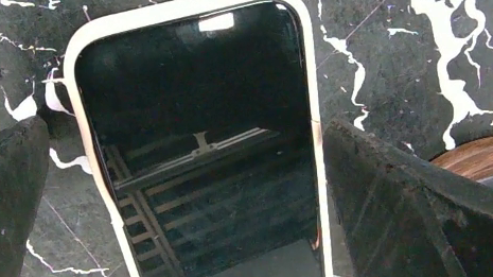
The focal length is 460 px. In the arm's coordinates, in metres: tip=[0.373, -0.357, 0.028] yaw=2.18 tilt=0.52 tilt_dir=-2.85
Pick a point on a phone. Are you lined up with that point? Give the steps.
Phone: pixel (189, 70)
Going straight down, the gripper lands at: (184, 126)
Error right in the image ≈ 0.001 m
Error up in the image ≈ 0.021 m
Image right, in the arm's axes = (cos(yaw), sin(yaw)) = (cos(2.18), sin(2.18)) = (-0.572, 0.820)
Image up, in the arm's axes = (-sin(yaw), cos(yaw)) = (-0.820, -0.572)
Move = error right × image right + error up × image up = 0.001 × (-0.572, 0.820) + 0.021 × (-0.820, -0.572) = (-0.018, -0.011) m
New position = tip + move = (0.373, -0.357) + (-0.018, -0.011) = (0.355, -0.368) m
Distance to move = √((-0.018)² + (-0.011)²) = 0.021 m
Lined up (within 0.02 m)? 0.021 ≥ 0.02, so no
